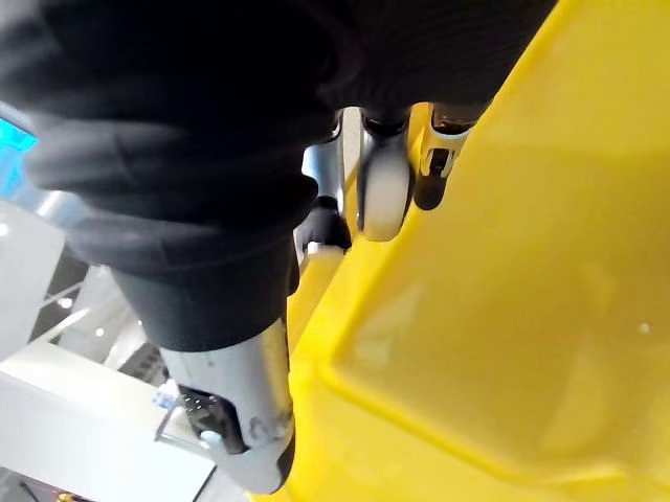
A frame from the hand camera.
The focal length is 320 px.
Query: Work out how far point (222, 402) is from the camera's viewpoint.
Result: Approximately 67 mm
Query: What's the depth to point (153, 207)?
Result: Approximately 47 mm
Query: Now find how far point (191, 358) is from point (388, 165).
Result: Approximately 80 mm
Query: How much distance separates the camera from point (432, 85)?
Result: Approximately 65 mm
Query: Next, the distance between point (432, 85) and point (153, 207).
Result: Approximately 59 mm
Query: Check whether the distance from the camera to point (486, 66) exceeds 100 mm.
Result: No
